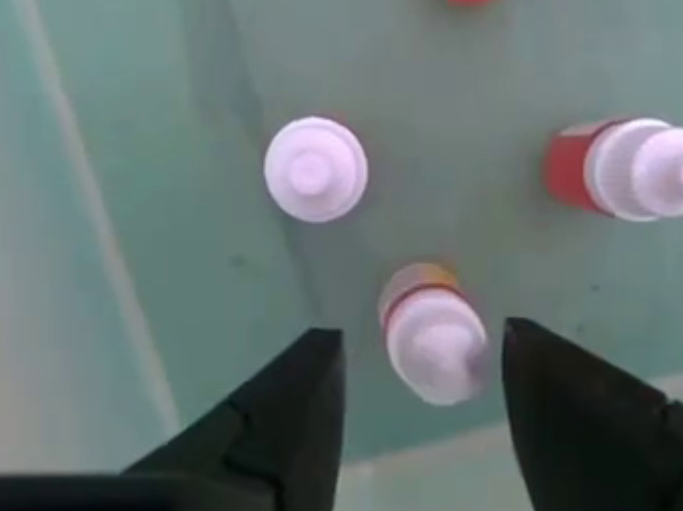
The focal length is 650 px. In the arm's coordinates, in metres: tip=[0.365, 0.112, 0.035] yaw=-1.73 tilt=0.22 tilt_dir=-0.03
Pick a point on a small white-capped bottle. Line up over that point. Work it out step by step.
Small white-capped bottle: pixel (434, 330)
Going straight down, the gripper lands at: (426, 344)
Gap right in the picture ≈ 0.001 m
Gap up in the picture ≈ 0.003 m
Picture right, in the arm's axes = (cos(yaw), sin(yaw)) = (cos(-1.73), sin(-1.73)) = (-0.159, -0.987)
Picture up, in the arm's axes = (-sin(yaw), cos(yaw)) = (0.987, -0.159)
Move = gap right × picture right + gap up × picture up = 0.001 × (-0.159, -0.987) + 0.003 × (0.987, -0.159) = (0.003, -0.001) m
Target = tip + move = (0.365, 0.112) + (0.003, -0.001) = (0.368, 0.111) m
Length of the move = √(0.003² + (-0.001)²) = 0.003 m
Lined up to begin with (within 0.02 m)? 0.003 < 0.02, so yes
